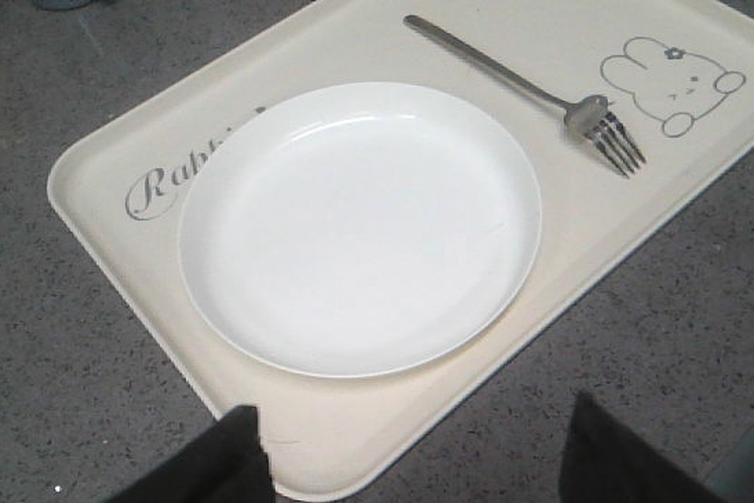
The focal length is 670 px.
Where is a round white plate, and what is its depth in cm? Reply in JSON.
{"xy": [361, 226], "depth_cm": 35.8}
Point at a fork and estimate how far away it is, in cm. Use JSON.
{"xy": [589, 116], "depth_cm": 38.0}
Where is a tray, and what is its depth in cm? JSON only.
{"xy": [334, 433], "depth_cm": 30.3}
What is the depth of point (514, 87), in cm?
40.5
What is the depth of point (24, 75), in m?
0.445
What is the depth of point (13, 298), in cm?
35.5
